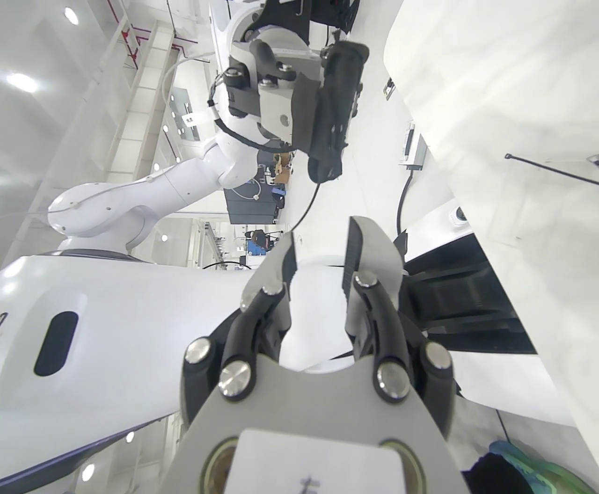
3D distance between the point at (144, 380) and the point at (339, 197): 219 cm
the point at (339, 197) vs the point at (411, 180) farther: the point at (339, 197)
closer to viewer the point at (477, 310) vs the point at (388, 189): the point at (477, 310)
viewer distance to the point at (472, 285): 63 cm
